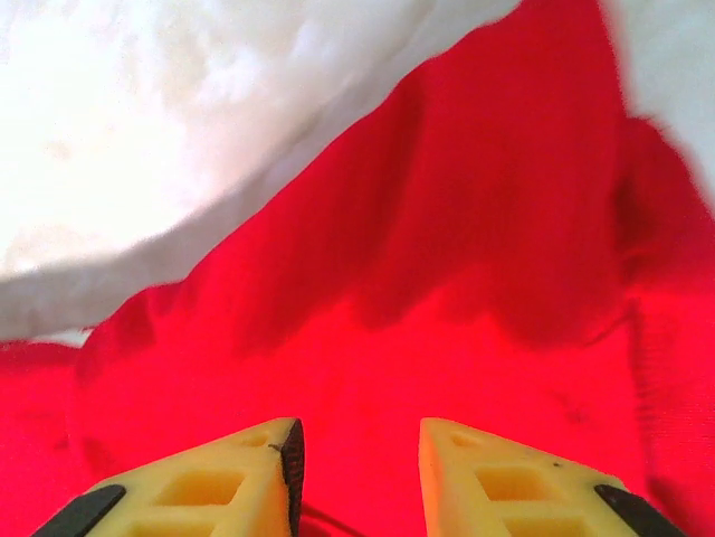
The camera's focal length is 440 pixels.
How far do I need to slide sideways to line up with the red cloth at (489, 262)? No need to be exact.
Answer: 3 cm right.
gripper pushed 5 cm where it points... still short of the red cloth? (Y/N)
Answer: N.
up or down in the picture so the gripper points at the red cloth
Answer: Up.
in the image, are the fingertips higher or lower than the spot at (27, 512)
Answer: Higher.
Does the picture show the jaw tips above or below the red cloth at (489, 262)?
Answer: Below.
